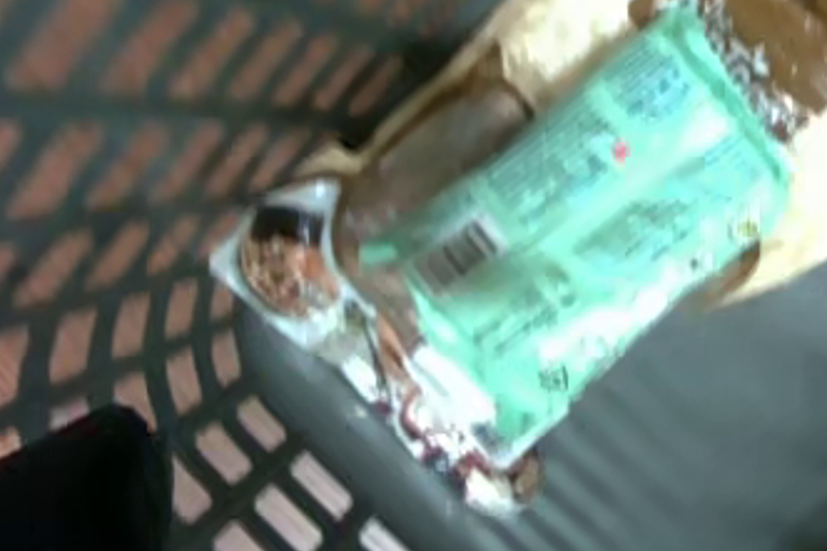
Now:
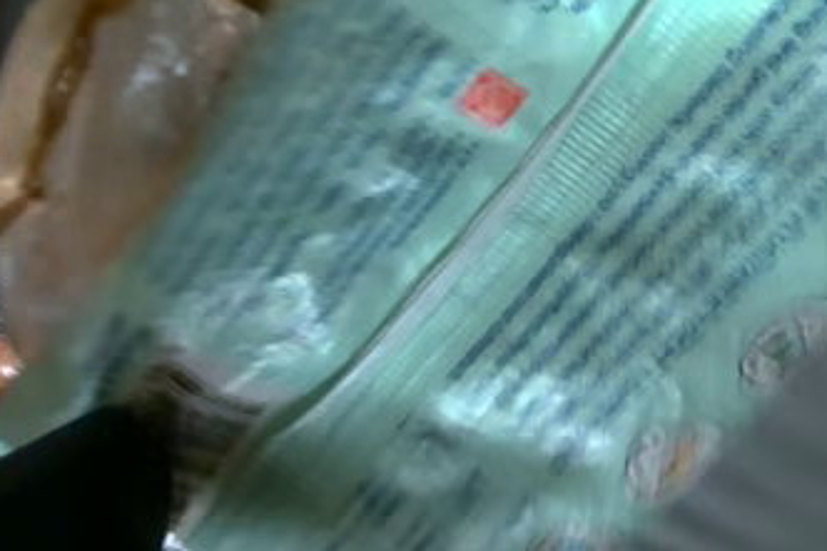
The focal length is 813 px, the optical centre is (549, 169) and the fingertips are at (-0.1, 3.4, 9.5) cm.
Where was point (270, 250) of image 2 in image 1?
[538, 183]
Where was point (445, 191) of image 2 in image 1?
[603, 177]
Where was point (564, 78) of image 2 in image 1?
[648, 149]
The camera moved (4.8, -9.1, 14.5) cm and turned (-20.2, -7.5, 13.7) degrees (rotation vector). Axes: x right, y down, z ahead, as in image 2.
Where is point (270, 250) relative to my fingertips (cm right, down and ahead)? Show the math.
Match in image 1: (538, 183)
Lens distortion: small
Without the rotation = (538, 183) rotated by (20.2, 7.5, -13.7) degrees = (615, -124)
Shift in y = -124 - 250 = -374 px
Pixels from centre = -124 - 169 = -293 px
Depth = (focal length * move down - pixels from centre * move ahead) / shift = (813 * (-9.1) - (-293) * 14.5) / (-374) = (-7398.3 - (-4248.5)) / (-374) = -3149.8 / (-374) = 8.4 cm
Right of the camera = (x - centre x) * depth / focal length = (270 - 549) * 8.4 / 813 = -2.9 cm
Down from the camera = (y - centre y) * depth / focal length = (250 - 169) * 8.4 / 813 = 0.8 cm
From the fingertips = (right, down, depth) - fingertips = (-2.9, 0.8, 8.4) - (-0.1, 3.4, 9.5) = (-2.8, -2.6, -1.1) cm
Between the fingers? no
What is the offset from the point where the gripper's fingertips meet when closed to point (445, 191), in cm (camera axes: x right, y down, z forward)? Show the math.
Match in image 1: (603, 177)
Lens distortion: small
Without the rotation = (603, 177) rotated by (20.2, 7.5, -13.7) degrees = (683, -149)
Shift in y = -149 - 191 = -340 px
Pixels from centre = -149 - 169 = -318 px
Depth = (focal length * move down - pixels from centre * move ahead) / shift = (813 * (-9.1) - (-318) * 14.5) / (-340) = (-7398.3 - (-4611)) / (-340) = -2787.3 / (-340) = 8.2 cm
Right of the camera = (x - centre x) * depth / focal length = (445 - 549) * 8.2 / 813 = -1.0 cm
Down from the camera = (y - centre y) * depth / focal length = (191 - 169) * 8.2 / 813 = 0.2 cm
From the fingertips = (right, down, depth) - fingertips = (-1.0, 0.2, 8.2) - (-0.1, 3.4, 9.5) = (-0.9, -3.2, -1.3) cm
Between the fingers? no
